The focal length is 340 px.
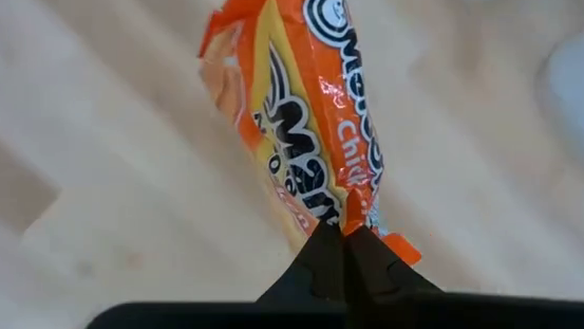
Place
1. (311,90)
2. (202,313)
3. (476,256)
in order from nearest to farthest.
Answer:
(202,313) < (311,90) < (476,256)

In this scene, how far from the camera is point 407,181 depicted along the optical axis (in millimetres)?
266

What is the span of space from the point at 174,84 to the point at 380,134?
155mm

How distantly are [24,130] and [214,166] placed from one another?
0.426ft

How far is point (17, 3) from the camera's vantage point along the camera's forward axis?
0.229 metres

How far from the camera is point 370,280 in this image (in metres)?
0.065

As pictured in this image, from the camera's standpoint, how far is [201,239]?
25.4cm

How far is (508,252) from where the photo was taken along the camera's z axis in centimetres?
28.1

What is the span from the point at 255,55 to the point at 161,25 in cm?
16.5

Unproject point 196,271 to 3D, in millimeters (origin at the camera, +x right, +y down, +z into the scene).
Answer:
(-71, 80, 256)

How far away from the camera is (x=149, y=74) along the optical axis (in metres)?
0.240

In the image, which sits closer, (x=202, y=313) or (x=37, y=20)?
(x=202, y=313)

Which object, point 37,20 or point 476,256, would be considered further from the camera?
point 476,256

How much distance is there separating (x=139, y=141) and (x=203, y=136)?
0.145ft

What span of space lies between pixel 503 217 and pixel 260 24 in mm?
269

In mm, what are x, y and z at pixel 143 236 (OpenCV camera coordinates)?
(-109, 53, 250)

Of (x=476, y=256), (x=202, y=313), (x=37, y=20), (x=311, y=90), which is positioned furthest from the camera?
(x=476, y=256)

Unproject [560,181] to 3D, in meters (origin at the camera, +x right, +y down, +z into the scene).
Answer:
(0.226, 0.014, 0.280)

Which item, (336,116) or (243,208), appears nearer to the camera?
(336,116)

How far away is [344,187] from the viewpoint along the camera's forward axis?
0.101 metres

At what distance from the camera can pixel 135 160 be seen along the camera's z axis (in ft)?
0.803

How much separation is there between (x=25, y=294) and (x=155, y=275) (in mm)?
92

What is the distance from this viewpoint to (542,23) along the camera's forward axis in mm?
264
